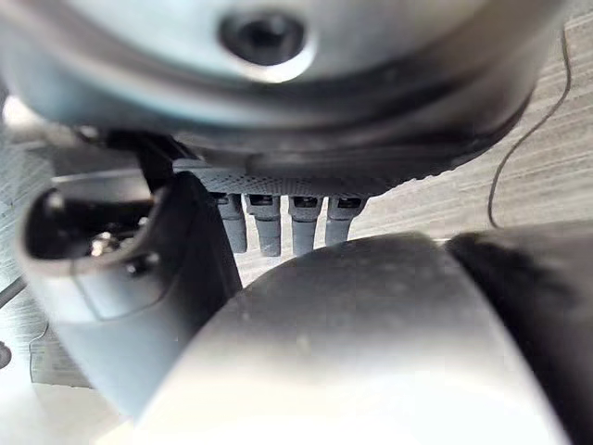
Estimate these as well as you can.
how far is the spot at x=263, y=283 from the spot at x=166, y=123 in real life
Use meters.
0.040 m

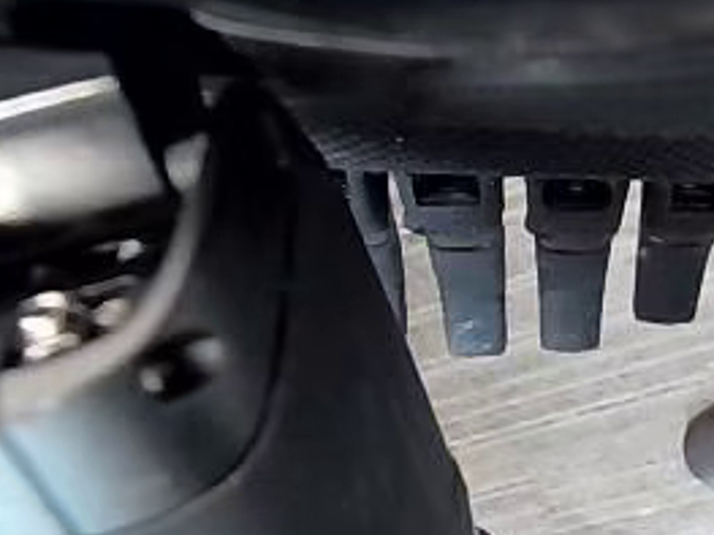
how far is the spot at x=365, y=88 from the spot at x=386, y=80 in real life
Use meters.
0.003 m

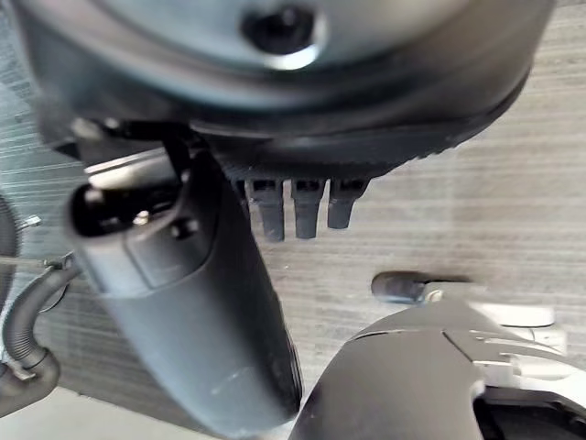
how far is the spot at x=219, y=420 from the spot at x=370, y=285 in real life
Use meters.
0.575 m

